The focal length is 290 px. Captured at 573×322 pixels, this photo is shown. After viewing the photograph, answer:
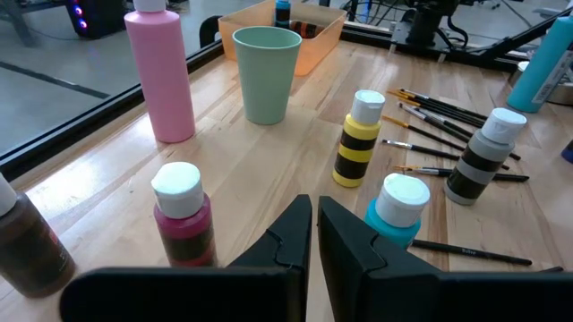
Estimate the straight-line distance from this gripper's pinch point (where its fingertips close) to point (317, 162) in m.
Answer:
0.225

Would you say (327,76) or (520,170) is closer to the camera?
(520,170)

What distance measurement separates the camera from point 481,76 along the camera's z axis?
622 millimetres

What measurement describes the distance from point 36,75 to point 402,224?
3.120 metres

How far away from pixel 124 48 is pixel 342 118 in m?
3.219

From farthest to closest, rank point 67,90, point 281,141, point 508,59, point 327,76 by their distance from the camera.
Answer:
point 67,90 → point 508,59 → point 327,76 → point 281,141

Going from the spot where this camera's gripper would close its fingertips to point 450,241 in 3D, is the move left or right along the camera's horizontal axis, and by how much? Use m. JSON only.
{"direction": "right", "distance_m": 0.139}

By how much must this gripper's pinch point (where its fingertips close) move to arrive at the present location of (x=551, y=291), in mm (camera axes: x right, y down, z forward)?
(21, -4, -75)

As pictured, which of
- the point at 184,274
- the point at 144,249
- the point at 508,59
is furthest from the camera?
the point at 508,59

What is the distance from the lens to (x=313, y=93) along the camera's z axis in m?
0.475

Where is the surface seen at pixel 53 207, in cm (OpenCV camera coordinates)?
(-21.3, 4.0, 25.9)

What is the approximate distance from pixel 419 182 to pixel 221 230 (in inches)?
6.48

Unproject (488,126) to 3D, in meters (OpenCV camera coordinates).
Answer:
(0.181, -0.034, 0.261)

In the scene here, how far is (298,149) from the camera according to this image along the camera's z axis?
34.8cm

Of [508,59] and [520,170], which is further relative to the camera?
[508,59]

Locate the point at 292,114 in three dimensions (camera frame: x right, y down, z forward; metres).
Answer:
(0.005, -0.070, 0.412)

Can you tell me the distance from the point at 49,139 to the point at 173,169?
0.769 ft

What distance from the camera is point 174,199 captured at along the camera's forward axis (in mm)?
166

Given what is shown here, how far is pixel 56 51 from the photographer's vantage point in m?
2.731

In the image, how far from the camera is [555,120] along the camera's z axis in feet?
1.608

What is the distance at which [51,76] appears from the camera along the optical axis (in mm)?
2354

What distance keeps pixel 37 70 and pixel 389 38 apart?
296.2cm

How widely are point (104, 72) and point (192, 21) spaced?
55.95 inches

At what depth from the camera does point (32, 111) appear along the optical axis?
1965mm

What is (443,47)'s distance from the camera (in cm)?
67.7

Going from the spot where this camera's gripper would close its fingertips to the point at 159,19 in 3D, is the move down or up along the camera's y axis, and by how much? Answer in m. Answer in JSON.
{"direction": "up", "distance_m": 0.155}

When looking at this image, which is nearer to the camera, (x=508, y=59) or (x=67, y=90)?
(x=508, y=59)
